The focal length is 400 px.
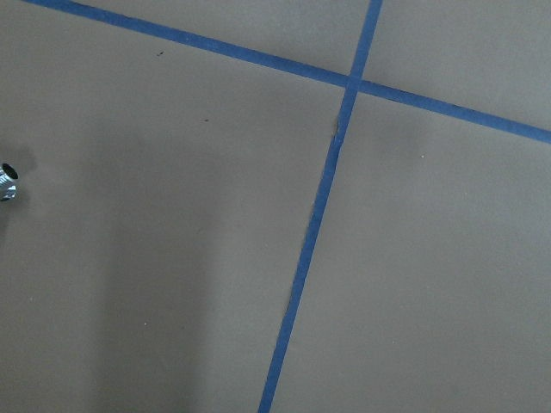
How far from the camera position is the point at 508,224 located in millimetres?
347

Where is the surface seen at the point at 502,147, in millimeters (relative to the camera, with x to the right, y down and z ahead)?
(194, -50, 342)

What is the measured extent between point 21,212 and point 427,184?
0.34m

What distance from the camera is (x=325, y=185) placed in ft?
1.11

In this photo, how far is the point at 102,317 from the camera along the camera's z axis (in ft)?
1.12

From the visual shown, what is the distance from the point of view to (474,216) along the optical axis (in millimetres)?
346

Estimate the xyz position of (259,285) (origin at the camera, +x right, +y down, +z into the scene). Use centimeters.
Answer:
(-1.5, 6.9, 34.4)

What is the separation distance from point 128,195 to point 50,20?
15.5 cm

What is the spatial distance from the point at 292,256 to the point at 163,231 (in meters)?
0.11

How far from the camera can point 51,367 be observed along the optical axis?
1.126 ft

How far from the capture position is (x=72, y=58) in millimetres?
326

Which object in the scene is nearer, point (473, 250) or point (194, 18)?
point (194, 18)

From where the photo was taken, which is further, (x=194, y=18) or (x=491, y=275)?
(x=491, y=275)

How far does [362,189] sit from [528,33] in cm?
19.3

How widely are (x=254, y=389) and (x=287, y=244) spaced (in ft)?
0.43

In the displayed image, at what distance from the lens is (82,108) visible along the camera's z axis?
329 mm

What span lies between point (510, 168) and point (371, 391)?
0.23 m

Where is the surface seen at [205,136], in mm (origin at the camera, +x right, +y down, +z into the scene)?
(-60, -58, 334)

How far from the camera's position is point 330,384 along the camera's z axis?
1.156ft

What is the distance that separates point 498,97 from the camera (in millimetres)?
339
